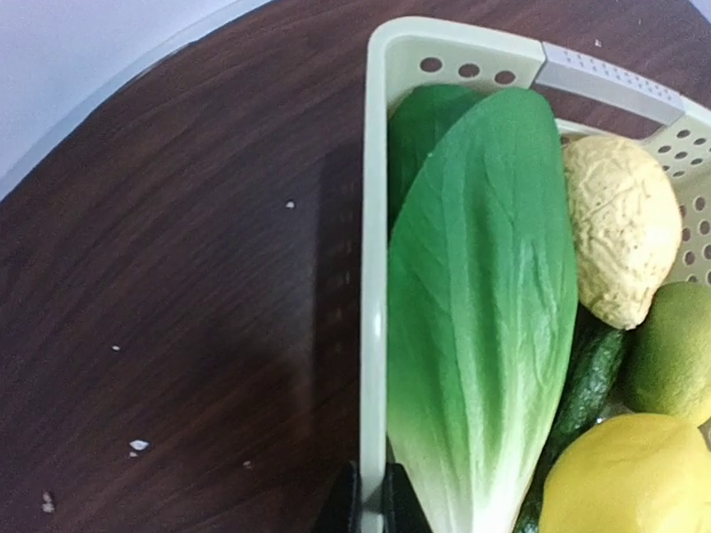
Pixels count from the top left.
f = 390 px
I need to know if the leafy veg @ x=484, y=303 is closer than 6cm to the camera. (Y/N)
N
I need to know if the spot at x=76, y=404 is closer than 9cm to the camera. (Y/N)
N
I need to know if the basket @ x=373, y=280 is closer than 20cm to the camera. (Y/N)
Y
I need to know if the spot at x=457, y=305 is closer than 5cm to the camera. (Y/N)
N
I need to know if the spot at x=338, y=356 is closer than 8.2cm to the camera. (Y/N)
N
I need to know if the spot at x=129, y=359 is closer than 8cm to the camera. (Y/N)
N
